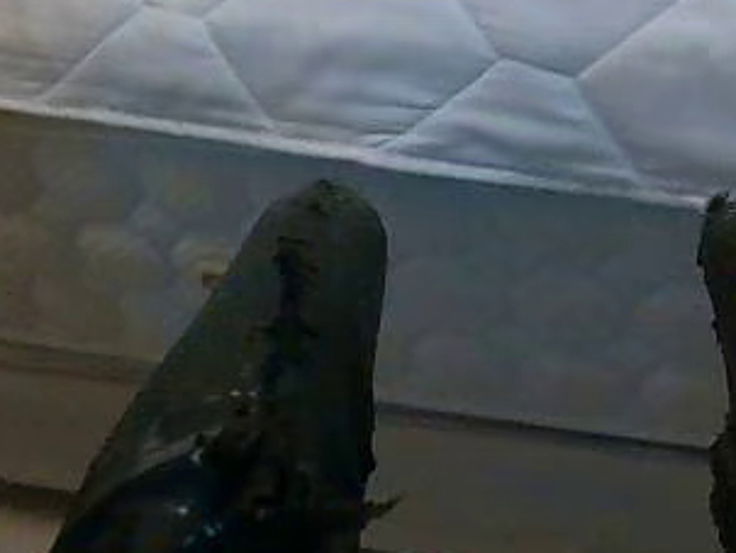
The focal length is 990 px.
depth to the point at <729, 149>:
412 mm
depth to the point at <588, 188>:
449 mm
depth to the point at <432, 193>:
485 mm
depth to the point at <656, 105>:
418 mm
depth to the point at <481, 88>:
445 mm
